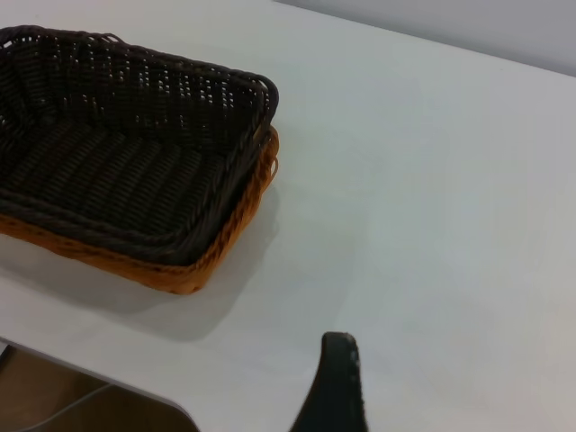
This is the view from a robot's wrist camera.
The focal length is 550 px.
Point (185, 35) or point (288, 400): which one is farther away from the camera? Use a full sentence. Between point (185, 35) and point (288, 400), the one lying at greater depth is point (185, 35).
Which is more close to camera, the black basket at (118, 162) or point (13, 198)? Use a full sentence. Of the two, the black basket at (118, 162) and point (13, 198), the one nearest the camera is point (13, 198).
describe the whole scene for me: a dark woven basket is nested inside an orange-brown one on a white surface, at the upper left. both are partly cut off by the edge of the photo, and the dark one looks empty. the rest of the surface is bare, with a dark blurry shape poking in at the bottom and something brown below the surface's edge at the lower left.
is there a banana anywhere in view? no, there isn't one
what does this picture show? it shows an empty dark woven basket sitting in an orange-brown one on a mostly bare white surface, with a dark blurry shape at the bottom edge.
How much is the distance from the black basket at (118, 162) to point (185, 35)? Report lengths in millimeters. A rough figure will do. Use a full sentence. A straight line from the black basket at (118, 162) to point (185, 35) would be 243 mm long.
